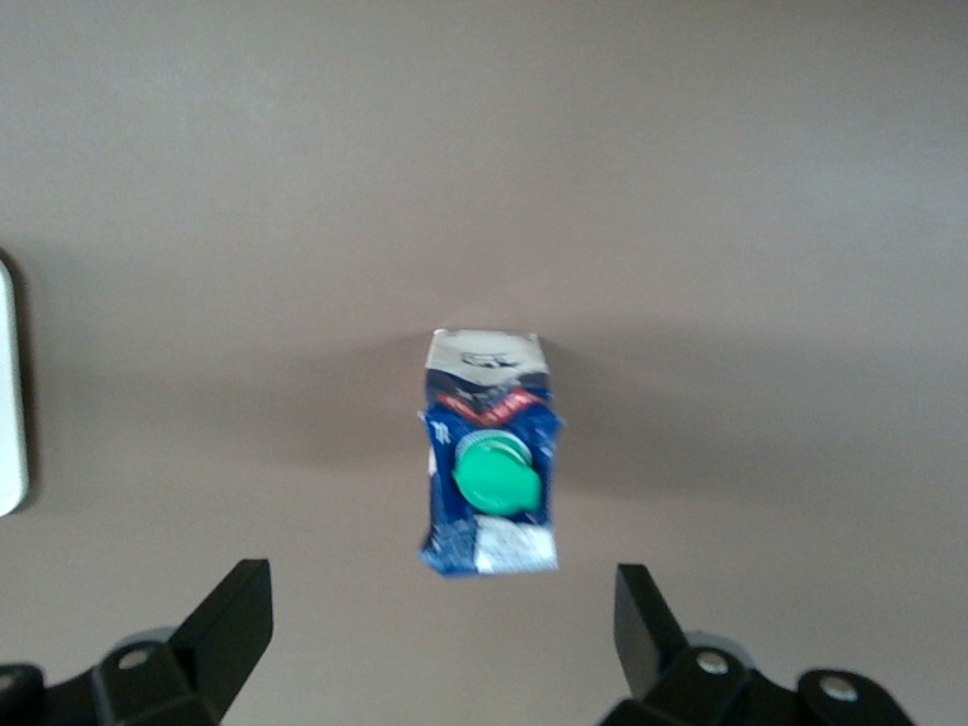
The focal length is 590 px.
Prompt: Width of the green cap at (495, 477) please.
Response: Approximately 35 millimeters.

